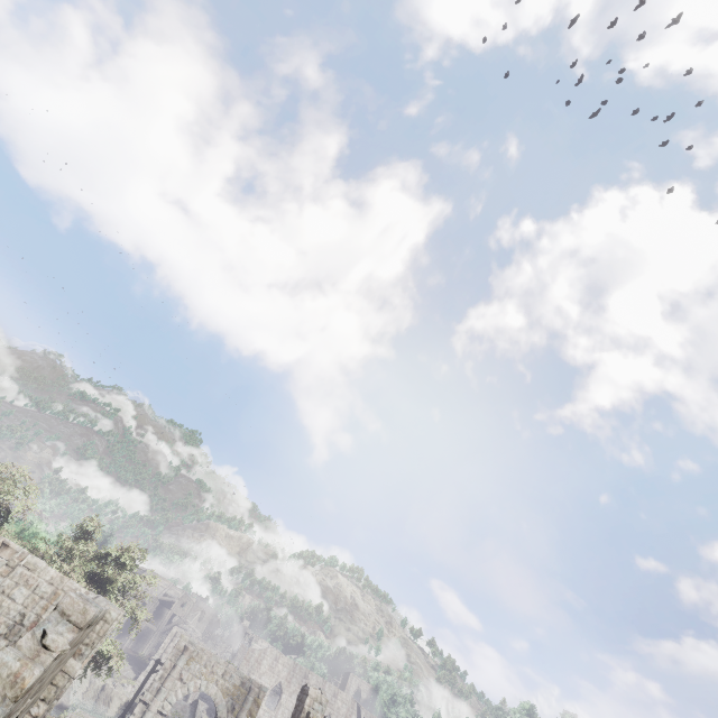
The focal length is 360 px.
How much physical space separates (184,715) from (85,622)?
129 feet

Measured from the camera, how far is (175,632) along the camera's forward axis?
162 feet

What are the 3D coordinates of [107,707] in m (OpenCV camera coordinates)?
(-27.16, 37.57, 38.72)

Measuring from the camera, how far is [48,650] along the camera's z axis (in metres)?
7.03

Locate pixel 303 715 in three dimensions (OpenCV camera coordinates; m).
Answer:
(-3.07, 19.70, 19.86)

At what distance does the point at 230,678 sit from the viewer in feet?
86.7

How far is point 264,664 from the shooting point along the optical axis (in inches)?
2032

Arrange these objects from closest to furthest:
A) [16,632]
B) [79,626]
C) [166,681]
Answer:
[79,626] → [16,632] → [166,681]

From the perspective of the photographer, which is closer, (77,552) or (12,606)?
(12,606)

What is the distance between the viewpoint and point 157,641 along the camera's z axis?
195ft

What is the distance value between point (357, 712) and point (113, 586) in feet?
185

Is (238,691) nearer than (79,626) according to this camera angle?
No

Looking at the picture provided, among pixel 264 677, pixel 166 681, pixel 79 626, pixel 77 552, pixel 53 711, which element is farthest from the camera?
pixel 264 677

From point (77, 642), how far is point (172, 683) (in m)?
22.6

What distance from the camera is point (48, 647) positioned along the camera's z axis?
23.1 ft

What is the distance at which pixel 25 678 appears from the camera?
6066 millimetres

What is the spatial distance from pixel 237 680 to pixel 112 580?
13374 millimetres

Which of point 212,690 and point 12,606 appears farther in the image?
point 212,690

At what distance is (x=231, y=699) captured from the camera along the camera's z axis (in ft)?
84.6

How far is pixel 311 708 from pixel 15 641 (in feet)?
49.5

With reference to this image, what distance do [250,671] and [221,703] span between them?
32572mm

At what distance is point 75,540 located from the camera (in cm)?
2202

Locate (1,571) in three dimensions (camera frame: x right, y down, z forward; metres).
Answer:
(-14.36, 8.55, 14.43)
